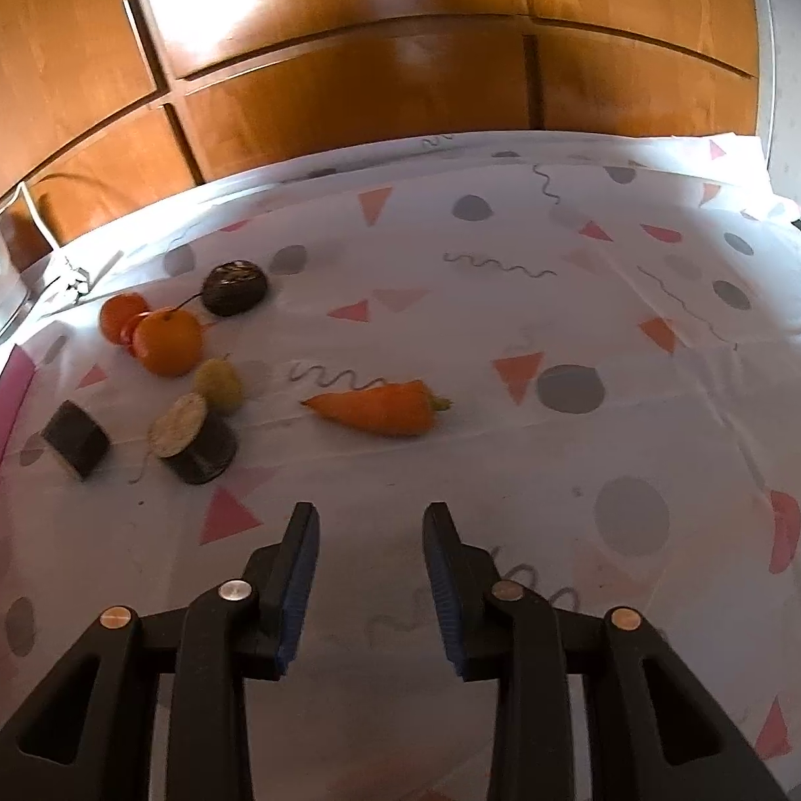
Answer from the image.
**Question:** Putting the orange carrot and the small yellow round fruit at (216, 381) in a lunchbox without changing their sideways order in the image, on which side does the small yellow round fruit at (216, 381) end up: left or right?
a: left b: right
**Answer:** a

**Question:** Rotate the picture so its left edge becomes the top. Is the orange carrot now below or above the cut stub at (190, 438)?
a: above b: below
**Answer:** b

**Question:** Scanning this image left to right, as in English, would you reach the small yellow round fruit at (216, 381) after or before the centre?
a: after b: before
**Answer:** b

